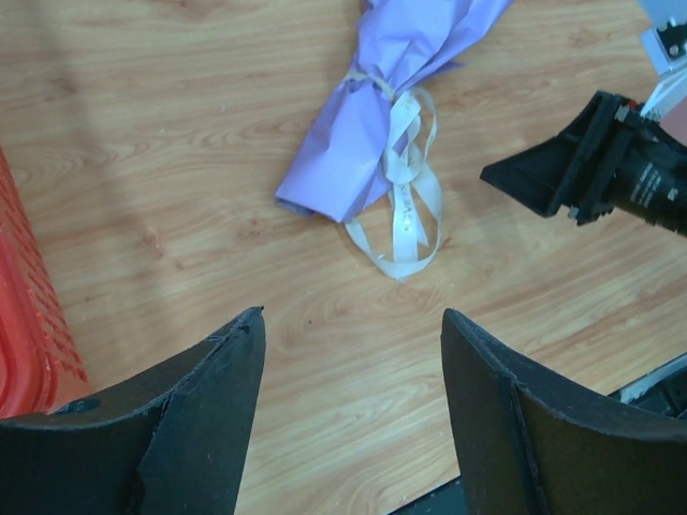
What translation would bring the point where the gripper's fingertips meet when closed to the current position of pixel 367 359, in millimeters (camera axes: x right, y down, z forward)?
(19, 74, 269)

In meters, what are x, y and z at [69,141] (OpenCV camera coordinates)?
(-0.248, -0.105, 0.424)

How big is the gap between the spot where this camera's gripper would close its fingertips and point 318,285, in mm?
284

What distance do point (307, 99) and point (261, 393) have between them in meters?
0.307

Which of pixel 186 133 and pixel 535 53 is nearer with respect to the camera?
pixel 186 133

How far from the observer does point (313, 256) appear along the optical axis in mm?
441

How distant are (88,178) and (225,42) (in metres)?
0.208

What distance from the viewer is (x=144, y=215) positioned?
417mm

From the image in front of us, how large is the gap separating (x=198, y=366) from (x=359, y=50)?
17.18 inches

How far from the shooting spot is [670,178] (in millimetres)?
319

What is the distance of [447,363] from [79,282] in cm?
35.1

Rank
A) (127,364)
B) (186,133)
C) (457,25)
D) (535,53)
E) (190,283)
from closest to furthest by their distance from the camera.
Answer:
(127,364) → (190,283) → (186,133) → (457,25) → (535,53)

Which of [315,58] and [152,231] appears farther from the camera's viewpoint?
[315,58]

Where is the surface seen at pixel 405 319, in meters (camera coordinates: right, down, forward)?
(0.059, 0.059, 0.440)

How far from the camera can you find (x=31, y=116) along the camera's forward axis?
42.4cm

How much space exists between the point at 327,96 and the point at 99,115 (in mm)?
227

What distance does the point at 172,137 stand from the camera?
0.449 m

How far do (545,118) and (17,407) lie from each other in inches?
23.71

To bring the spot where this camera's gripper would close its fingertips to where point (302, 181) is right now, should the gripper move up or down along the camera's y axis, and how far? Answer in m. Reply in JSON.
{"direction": "up", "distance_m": 0.086}

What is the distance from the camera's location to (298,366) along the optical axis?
40.2 centimetres

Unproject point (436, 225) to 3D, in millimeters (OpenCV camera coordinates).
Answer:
(97, -33, 484)

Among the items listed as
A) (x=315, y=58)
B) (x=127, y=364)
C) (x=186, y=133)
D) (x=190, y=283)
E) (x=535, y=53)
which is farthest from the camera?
(x=535, y=53)

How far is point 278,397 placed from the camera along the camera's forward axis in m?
0.389

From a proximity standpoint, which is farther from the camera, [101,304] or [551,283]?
[551,283]

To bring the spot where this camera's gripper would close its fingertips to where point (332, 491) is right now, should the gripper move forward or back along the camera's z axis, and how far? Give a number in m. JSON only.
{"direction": "forward", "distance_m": 0.224}

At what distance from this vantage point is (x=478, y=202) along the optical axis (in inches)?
19.94

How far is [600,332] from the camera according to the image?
0.486 m
